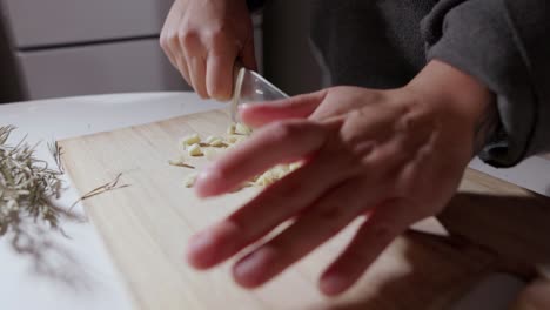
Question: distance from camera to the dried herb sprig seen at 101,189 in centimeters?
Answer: About 53.5 centimeters

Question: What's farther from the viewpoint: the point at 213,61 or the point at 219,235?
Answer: The point at 213,61

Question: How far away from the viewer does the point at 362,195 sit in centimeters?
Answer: About 38.2 centimeters

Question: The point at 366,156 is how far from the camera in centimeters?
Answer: About 38.8 centimeters

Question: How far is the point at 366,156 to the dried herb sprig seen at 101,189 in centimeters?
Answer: About 22.5 centimeters

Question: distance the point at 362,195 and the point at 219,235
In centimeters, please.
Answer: About 7.6 centimeters

